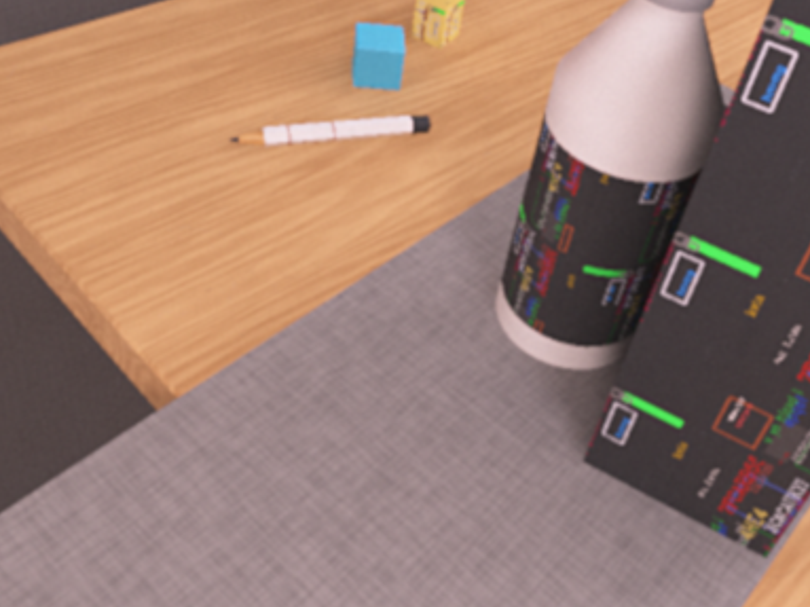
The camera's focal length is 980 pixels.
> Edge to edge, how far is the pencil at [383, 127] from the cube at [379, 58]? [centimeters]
3.4 cm
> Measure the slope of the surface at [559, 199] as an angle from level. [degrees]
90°
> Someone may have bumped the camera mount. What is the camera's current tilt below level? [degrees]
46°
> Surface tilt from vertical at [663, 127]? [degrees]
30°
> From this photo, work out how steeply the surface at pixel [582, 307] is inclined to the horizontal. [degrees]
90°
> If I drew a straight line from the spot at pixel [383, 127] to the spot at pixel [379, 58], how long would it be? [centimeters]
5.0 cm
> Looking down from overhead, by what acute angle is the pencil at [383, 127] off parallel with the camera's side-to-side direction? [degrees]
17°
